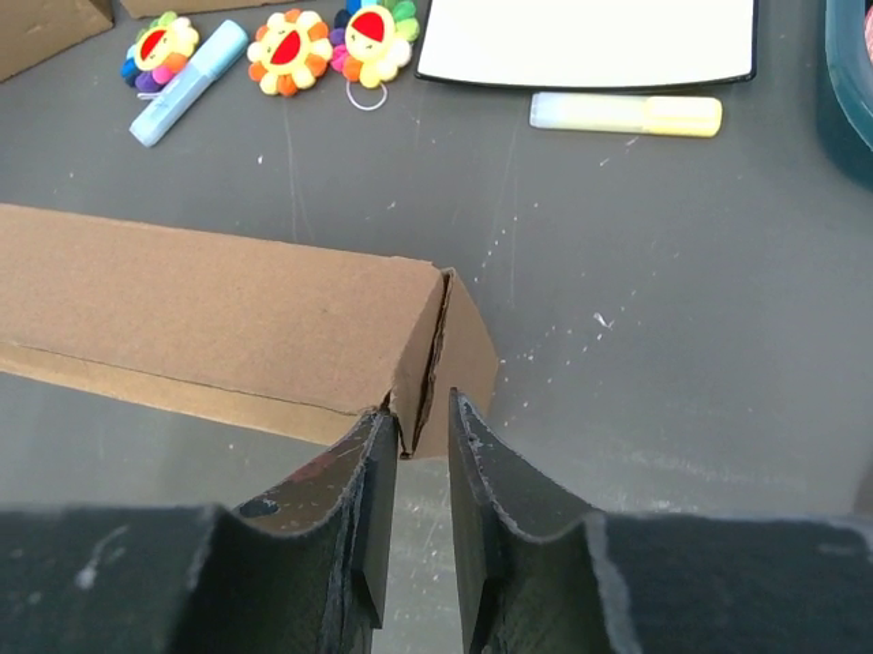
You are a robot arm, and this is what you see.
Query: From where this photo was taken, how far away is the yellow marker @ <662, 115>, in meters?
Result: 0.332
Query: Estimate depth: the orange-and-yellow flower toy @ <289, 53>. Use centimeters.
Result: 39.0
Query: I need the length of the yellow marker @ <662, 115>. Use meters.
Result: 0.116
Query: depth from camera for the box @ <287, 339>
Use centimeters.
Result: 16.4
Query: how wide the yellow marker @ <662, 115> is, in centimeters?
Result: 2.2
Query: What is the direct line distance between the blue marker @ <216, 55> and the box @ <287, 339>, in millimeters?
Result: 348
